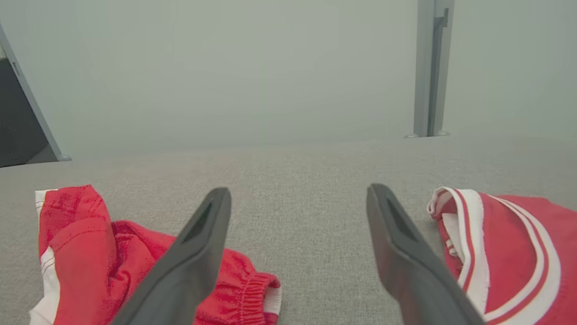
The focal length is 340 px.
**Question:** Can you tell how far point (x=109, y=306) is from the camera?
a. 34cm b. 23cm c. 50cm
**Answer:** b

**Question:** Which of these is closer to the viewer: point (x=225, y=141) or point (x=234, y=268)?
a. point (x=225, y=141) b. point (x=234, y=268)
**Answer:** b

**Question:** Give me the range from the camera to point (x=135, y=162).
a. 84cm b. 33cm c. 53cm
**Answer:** c

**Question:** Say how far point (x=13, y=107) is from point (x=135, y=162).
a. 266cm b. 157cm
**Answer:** b

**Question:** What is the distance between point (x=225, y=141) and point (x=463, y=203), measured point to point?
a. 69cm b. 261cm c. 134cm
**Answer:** a

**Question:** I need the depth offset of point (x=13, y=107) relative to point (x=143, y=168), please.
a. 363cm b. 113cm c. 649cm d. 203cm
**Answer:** b

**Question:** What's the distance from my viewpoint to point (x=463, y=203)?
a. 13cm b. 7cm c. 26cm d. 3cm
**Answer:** c

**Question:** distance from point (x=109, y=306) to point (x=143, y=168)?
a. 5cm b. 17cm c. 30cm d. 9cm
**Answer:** c

